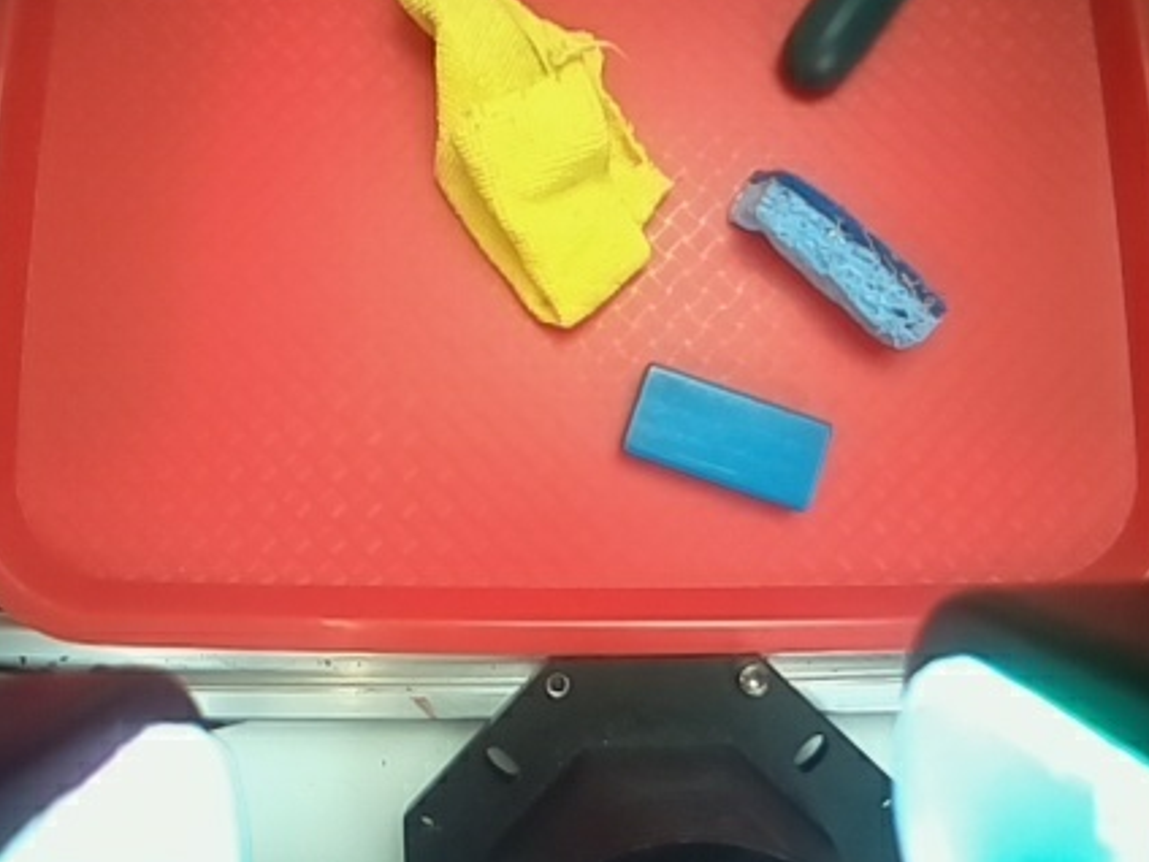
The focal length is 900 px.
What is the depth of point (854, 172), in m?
0.30
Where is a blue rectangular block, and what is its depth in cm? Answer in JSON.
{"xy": [730, 440], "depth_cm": 27.9}
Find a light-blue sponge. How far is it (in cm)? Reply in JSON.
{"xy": [838, 253], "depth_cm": 27.9}
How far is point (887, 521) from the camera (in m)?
0.29
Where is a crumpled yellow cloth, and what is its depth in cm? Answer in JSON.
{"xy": [532, 161], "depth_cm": 27.5}
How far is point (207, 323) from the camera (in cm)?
29.1
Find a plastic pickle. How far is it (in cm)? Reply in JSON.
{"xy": [849, 1], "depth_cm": 29.1}
